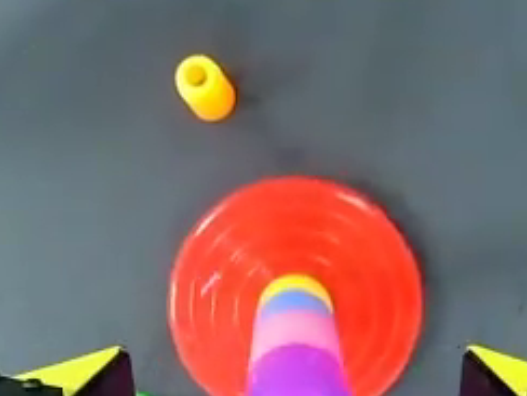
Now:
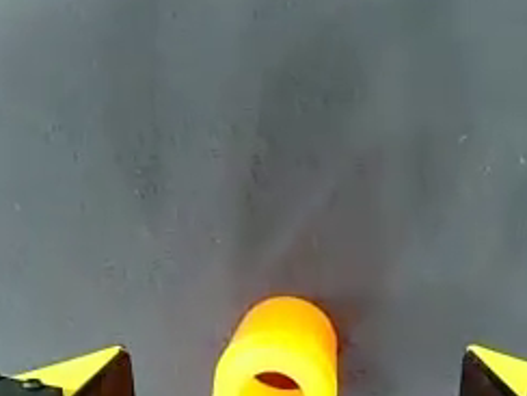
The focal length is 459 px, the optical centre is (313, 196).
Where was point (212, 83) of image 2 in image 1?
[164, 5]
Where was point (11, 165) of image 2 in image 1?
[74, 65]
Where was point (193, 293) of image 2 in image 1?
[171, 88]
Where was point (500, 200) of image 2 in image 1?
[296, 18]
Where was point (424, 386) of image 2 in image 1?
[280, 102]
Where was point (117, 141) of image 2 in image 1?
[127, 39]
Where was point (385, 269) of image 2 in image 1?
[250, 56]
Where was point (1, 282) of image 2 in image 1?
[75, 119]
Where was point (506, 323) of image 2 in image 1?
[313, 68]
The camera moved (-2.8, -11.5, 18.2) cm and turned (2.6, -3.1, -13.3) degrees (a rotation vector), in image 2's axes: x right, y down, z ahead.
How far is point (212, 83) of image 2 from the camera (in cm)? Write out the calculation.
Match in image 1: (164, 5)
Lens distortion: too large to triangulate
Estimated depth ≈ 14.8 cm
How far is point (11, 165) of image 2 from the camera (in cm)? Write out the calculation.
Match in image 1: (74, 65)
Lens distortion: too large to triangulate
Estimated depth ≈ 14.7 cm
